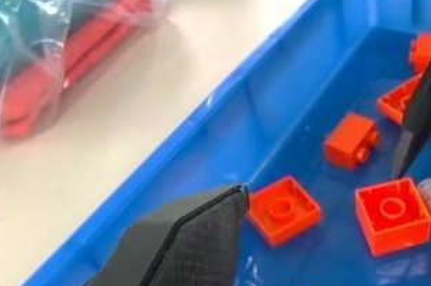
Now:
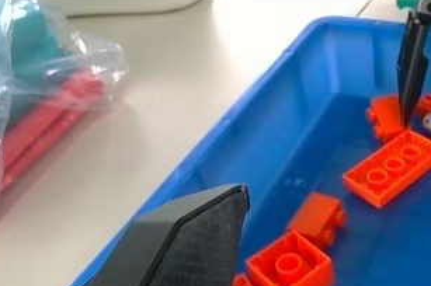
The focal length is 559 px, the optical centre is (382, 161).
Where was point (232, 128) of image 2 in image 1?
[279, 45]
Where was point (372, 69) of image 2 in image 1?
[410, 2]
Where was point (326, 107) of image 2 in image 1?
[363, 37]
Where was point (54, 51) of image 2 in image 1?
out of view
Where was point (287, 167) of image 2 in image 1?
[325, 90]
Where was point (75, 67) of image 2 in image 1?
out of view
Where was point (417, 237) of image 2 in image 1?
out of view
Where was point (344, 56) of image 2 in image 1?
out of view
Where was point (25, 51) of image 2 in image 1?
out of view
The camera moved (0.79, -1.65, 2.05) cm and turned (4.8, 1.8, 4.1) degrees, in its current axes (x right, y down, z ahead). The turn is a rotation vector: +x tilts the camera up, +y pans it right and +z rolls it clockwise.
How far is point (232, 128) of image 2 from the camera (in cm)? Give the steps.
Same point in image 1: (279, 45)
Lens distortion: small
With the camera's turn undone = (279, 45) rotated by (-4.8, -1.8, -4.1) degrees = (256, 101)
Parallax in y = 101 - 128 = -27 px
Pixels from centre = 101 - 161 = -60 px
Depth = (focal length × move down - pixels from centre × move ahead) / parallax = (559 × (-1.65) - (-60) × 2.05) / (-27) = (-922.35 - (-123)) / (-27) = -799.35 / (-27) = 29.6 cm
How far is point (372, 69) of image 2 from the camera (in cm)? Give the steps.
Same point in image 1: (410, 2)
Lens distortion: small
With the camera's turn undone = (410, 2) rotated by (-4.8, -1.8, -4.1) degrees = (382, 51)
Parallax in y = 51 - 69 = -18 px
Pixels from centre = 51 - 161 = -110 px
Depth = (focal length × move down - pixels from centre × move ahead) / parallax = (559 × (-1.65) - (-110) × 2.05) / (-18) = (-922.35 - (-225.5)) / (-18) = -696.85 / (-18) = 38.7 cm
